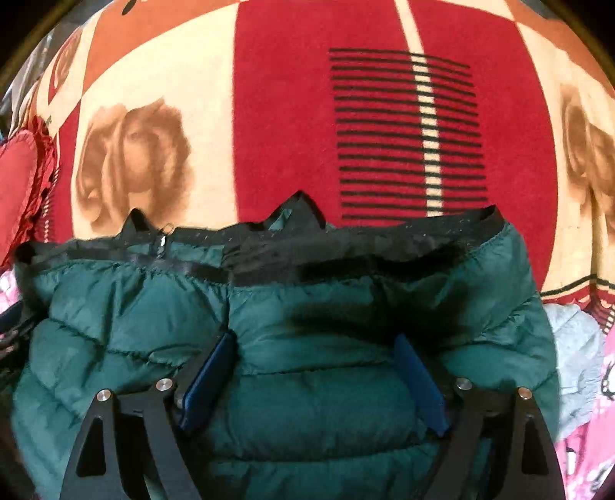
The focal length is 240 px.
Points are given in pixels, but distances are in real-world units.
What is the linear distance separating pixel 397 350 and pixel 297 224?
0.307ft

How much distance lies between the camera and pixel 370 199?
0.491 feet

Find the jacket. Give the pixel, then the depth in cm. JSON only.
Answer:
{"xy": [308, 385], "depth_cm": 9.0}

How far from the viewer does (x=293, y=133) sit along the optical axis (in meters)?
0.140

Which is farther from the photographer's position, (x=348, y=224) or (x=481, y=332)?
(x=348, y=224)

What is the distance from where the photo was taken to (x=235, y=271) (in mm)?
124

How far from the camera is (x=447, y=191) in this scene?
140 millimetres

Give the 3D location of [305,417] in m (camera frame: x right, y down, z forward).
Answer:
(-0.001, 0.053, 0.076)

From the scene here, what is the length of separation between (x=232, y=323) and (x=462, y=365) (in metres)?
0.117

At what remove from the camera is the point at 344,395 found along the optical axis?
8.4cm

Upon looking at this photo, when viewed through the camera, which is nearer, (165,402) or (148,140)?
(165,402)

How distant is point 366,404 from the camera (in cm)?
7.9

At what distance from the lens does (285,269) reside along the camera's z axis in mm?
117

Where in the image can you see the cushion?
(23, 181)

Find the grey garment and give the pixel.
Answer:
[573, 346]

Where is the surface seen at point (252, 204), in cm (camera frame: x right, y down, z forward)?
(-4.0, -4.8, 16.0)

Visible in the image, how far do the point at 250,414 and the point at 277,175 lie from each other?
141 mm

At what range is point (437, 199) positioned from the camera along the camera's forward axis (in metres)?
0.143

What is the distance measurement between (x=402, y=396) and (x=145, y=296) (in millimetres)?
147

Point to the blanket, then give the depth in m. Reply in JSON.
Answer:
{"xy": [285, 115], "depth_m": 0.136}

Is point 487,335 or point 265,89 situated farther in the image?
point 265,89
